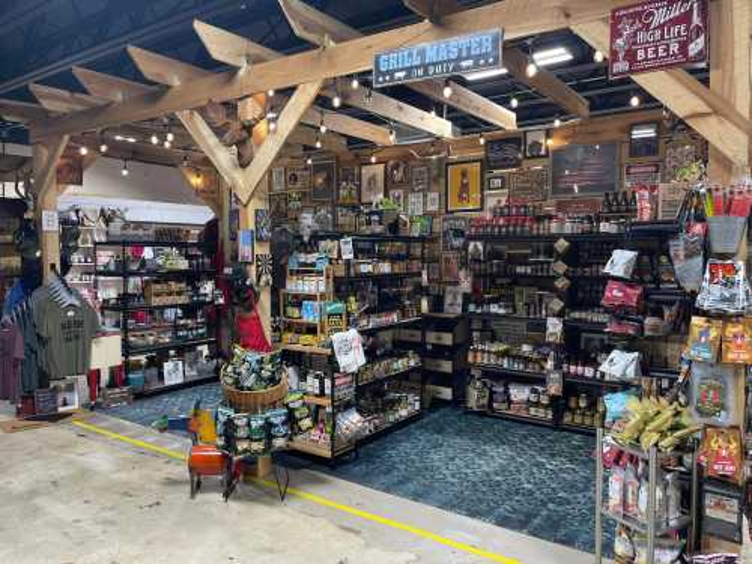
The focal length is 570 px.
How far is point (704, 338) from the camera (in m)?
3.020
